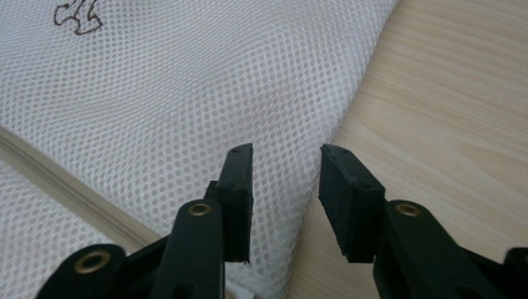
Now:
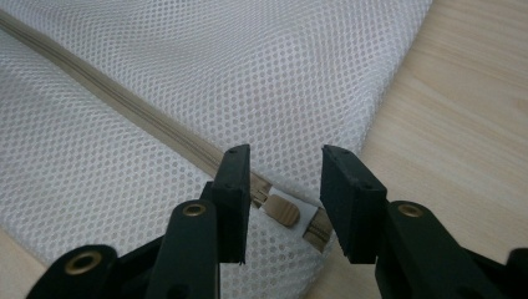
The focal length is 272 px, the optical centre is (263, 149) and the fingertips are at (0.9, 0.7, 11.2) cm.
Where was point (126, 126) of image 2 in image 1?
[38, 198]
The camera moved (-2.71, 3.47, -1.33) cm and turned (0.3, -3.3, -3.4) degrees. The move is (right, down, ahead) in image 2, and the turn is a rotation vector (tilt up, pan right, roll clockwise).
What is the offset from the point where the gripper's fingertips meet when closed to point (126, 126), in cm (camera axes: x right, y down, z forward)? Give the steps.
Same point in image 1: (38, 198)
Lens distortion: small
With the camera's turn undone = (38, 198) rotated by (-0.3, 3.3, 3.4) degrees = (61, 185)
Disparity in x = 61 - 126 = -65 px
Pixels from centre = 61 - 263 = -202 px
Depth = (focal length * move right - pixels from centre * move ahead) / disparity = (272 * (-2.71) - (-202) * (-1.33)) / (-65) = (-737.12 - 268.66) / (-65) = -1005.78 / (-65) = 15.5 cm
Right of the camera = (x - centre x) * depth / focal length = (126 - 263) * 15.5 / 272 = -7.8 cm
Down from the camera = (y - centre y) * depth / focal length = (126 - 149) * 15.5 / 272 = -1.3 cm
Offset = (right, down, depth) - fingertips = (-7.8, -1.3, 15.5) - (0.9, 0.7, 11.2) = (-8.7, -2.0, 4.3) cm
Is that point where the fingertips would close? no
